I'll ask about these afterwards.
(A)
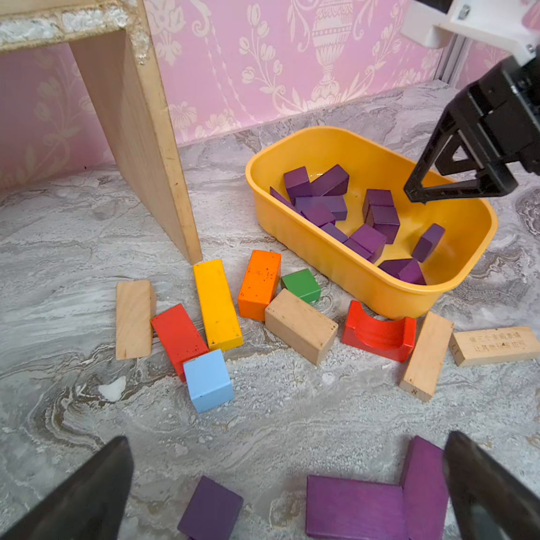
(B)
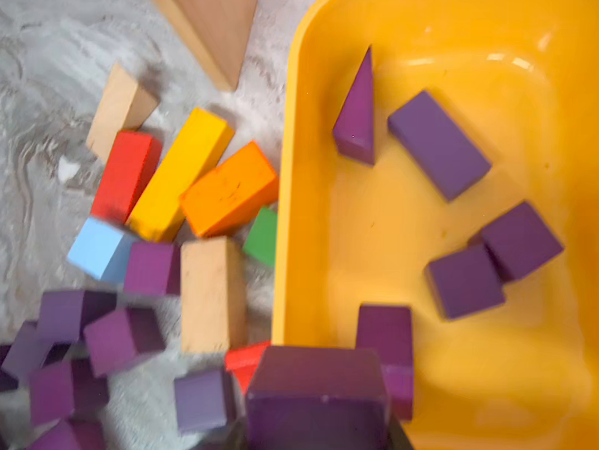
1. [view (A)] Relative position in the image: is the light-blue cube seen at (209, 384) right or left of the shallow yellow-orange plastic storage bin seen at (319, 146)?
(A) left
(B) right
(A)
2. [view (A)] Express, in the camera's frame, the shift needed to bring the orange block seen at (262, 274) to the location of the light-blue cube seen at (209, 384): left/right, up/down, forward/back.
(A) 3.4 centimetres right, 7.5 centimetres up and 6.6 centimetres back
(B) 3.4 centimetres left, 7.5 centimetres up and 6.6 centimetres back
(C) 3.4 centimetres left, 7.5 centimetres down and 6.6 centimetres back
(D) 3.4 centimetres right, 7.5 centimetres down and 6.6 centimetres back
(C)
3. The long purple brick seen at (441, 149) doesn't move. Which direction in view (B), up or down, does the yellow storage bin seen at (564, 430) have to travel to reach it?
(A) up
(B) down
(A)
